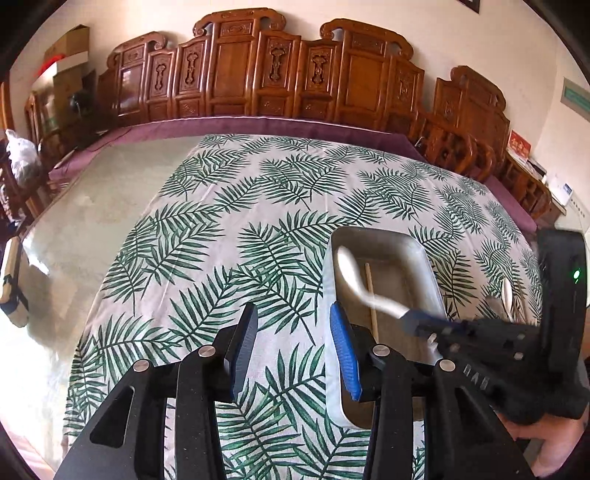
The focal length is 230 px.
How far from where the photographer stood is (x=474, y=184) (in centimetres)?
56.7

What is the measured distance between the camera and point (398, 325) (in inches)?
9.19

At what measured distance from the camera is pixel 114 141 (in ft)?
2.673

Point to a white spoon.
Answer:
(349, 266)

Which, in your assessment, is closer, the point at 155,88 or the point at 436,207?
the point at 436,207

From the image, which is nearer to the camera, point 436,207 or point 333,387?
point 333,387

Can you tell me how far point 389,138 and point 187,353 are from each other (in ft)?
3.942

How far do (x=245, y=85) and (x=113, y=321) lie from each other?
121.0cm

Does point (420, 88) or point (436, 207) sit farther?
point (420, 88)

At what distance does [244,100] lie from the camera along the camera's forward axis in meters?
0.992

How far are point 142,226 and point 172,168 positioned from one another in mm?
184

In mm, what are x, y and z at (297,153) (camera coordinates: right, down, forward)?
(7, -223, 486)

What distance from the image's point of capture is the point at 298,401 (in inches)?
6.90

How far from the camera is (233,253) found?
281 millimetres

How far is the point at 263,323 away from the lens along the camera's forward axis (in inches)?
8.86

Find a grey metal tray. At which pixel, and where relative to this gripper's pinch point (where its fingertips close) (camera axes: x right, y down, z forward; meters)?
[423,259], offset (0.155, -0.026, 0.110)

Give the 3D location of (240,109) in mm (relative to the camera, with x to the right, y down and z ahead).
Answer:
(-290, -759, 1020)

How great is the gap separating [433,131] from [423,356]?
41.44 inches

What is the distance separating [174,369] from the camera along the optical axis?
2.87 inches
